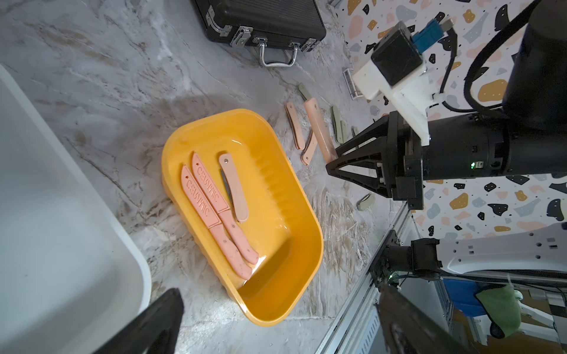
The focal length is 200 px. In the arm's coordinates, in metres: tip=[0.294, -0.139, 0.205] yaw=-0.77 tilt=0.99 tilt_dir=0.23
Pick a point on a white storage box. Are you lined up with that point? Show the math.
White storage box: at (46, 214)
Going straight down, the gripper lands at: (176, 270)
Gap right in the picture: about -0.117 m
Gap up in the picture: about 0.051 m
Picture right, in the arm's axes = (cos(yaw), sin(yaw)) = (cos(-0.77), sin(-0.77)) = (0.718, -0.696)
Picture up, in the arm's axes = (-sin(yaw), cos(yaw)) = (0.696, 0.718)
Move = gap right * picture right + gap up * picture up = -0.117 * (0.718, -0.696) + 0.051 * (0.696, 0.718) = (-0.049, 0.118) m
New position = tip + move = (0.294, -0.139) + (-0.049, 0.118) = (0.245, -0.021) m
Length of the move = sqrt((-0.049)^2 + 0.118^2) = 0.128 m
Lined up (within 0.02 m)? 0.128 >= 0.02, so no
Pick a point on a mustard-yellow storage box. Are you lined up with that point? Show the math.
Mustard-yellow storage box: at (275, 244)
Going straight down, the gripper lands at: (176, 270)
Gap right in the picture: about 0.146 m
Gap up in the picture: about 0.030 m
Picture right, in the arm's axes = (cos(yaw), sin(yaw)) = (cos(-0.77), sin(-0.77)) = (0.718, -0.696)
Picture up, in the arm's axes = (-sin(yaw), cos(yaw)) = (0.696, 0.718)
Move = gap right * picture right + gap up * picture up = 0.146 * (0.718, -0.696) + 0.030 * (0.696, 0.718) = (0.126, -0.080) m
New position = tip + move = (0.294, -0.139) + (0.126, -0.080) = (0.420, -0.219) m
Length of the move = sqrt(0.126^2 + (-0.080)^2) = 0.149 m
Lined up (within 0.02 m)? 0.149 >= 0.02, so no
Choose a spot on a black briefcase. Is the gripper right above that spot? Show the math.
Black briefcase: at (260, 21)
Going straight down, the gripper lands at: (176, 270)
Gap right in the picture: about 0.056 m
Gap up in the picture: about 0.356 m
Picture right, in the arm's axes = (cos(yaw), sin(yaw)) = (cos(-0.77), sin(-0.77)) = (0.718, -0.696)
Picture up, in the arm's axes = (-sin(yaw), cos(yaw)) = (0.696, 0.718)
Move = gap right * picture right + gap up * picture up = 0.056 * (0.718, -0.696) + 0.356 * (0.696, 0.718) = (0.288, 0.217) m
New position = tip + move = (0.294, -0.139) + (0.288, 0.217) = (0.582, 0.078) m
Length of the move = sqrt(0.288^2 + 0.217^2) = 0.361 m
Lined up (within 0.02 m)? 0.361 >= 0.02, so no
